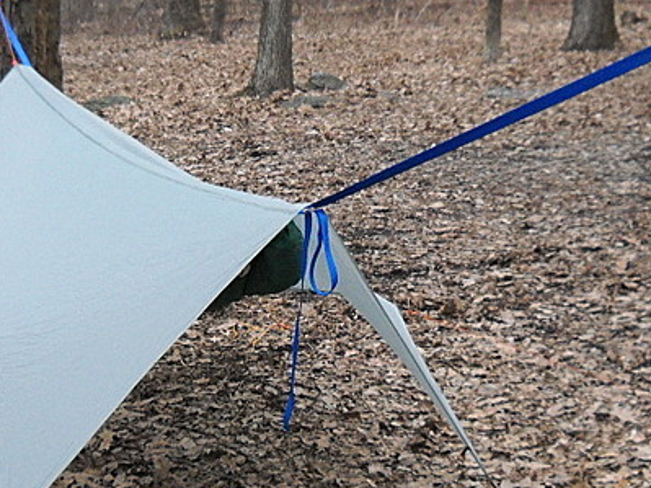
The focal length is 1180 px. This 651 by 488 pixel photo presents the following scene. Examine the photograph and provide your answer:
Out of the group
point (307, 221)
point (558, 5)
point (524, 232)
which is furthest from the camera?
point (558, 5)

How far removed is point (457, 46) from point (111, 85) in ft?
15.0

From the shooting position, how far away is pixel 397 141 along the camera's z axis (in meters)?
10.5

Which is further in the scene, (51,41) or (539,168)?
(539,168)

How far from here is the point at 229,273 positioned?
13.5 ft

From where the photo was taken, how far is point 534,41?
15.6 m

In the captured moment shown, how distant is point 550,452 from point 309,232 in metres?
1.57

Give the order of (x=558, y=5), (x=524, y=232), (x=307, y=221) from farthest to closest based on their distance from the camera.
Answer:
1. (x=558, y=5)
2. (x=524, y=232)
3. (x=307, y=221)

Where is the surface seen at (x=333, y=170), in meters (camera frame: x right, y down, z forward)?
(0.06, -0.59, 9.51)

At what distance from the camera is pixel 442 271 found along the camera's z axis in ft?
23.9

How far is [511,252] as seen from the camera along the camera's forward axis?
24.8 feet

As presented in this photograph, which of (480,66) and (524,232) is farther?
(480,66)

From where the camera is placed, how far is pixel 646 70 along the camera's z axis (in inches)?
512

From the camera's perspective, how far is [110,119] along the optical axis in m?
11.7

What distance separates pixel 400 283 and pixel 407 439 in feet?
6.21

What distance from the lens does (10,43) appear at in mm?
6071

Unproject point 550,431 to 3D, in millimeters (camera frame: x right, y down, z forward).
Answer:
(1007, 842, 5366)

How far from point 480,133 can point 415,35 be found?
13.9 meters

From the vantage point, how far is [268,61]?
41.6 feet

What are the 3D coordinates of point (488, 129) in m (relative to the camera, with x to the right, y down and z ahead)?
(0.46, -0.32, 3.36)

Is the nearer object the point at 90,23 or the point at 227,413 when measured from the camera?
the point at 227,413

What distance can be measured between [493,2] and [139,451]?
972 centimetres

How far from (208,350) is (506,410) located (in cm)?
165
